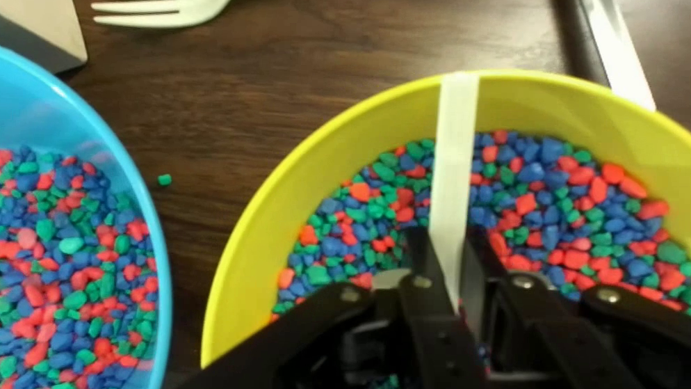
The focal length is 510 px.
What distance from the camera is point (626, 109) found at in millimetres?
152

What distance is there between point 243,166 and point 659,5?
0.188m

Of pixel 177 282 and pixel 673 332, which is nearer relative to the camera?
pixel 673 332

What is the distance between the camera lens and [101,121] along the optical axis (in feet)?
0.515

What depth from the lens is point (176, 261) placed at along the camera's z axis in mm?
219

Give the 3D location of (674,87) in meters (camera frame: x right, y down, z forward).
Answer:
(0.137, -0.045, 0.213)

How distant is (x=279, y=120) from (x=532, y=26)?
0.115 meters

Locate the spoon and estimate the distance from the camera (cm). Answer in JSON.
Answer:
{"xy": [454, 155], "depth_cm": 15.1}

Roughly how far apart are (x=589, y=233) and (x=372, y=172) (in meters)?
0.077

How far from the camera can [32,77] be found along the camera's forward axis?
0.160 metres

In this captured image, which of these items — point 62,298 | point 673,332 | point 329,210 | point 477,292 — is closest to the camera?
point 673,332

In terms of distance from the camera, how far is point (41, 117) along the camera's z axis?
7.90 inches

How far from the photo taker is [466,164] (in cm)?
15.1

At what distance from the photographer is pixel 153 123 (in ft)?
0.733

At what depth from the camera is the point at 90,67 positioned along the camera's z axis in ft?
0.742

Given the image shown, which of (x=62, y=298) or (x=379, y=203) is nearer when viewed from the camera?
(x=379, y=203)

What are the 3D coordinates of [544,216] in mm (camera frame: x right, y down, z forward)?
(70, 8, 179)

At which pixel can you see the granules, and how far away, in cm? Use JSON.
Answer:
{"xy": [568, 225], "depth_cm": 17.9}

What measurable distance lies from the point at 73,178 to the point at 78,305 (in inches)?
2.06
